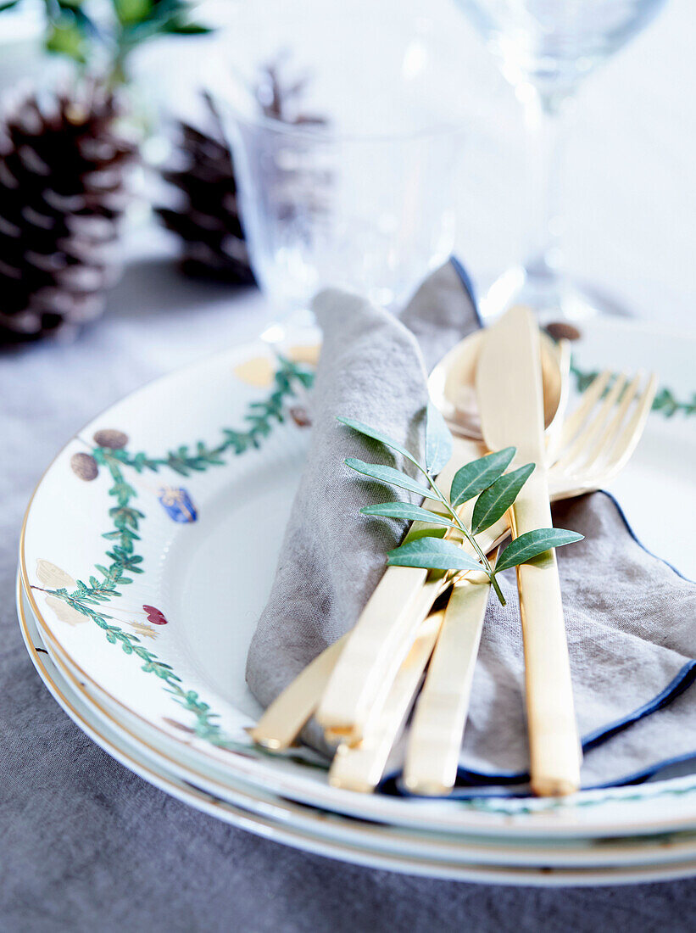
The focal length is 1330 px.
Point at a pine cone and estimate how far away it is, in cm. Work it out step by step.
Position in the image: (219, 183)
Opposite edges: (186, 272), (280, 56)
Apparent size = sqrt((280 - 186)**2 + (272 - 56)**2) = 236 px
Real size ~ 11.7 cm
Depth = focal length * real size / apparent size = 1330 * 11.7 / 236 = 65.9 cm
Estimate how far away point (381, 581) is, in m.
0.370
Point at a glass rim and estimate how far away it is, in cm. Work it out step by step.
Position in the image: (325, 132)
Opposite edges: (215, 104), (462, 132)
Apparent size = sqrt((462 - 215)**2 + (132 - 104)**2) = 249 px
Real size ~ 10.3 cm
Depth = focal length * real size / apparent size = 1330 * 10.3 / 249 = 55.0 cm
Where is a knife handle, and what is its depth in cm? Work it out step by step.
Position in the image: (545, 655)
Opposite edges: (537, 467), (559, 795)
Apparent size = sqrt((559 - 537)**2 + (795 - 467)**2) = 329 px
Real size ~ 8.8 cm
Depth = focal length * real size / apparent size = 1330 * 8.8 / 329 = 35.6 cm
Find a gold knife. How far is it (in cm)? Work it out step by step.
Position in the image: (536, 577)
Opposite edges: (506, 315), (562, 793)
Apparent size = sqrt((562 - 506)**2 + (793 - 315)**2) = 481 px
Real size ~ 14.1 cm
Depth = focal length * real size / apparent size = 1330 * 14.1 / 481 = 39.0 cm
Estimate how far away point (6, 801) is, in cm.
37.7
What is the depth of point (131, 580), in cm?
41.9
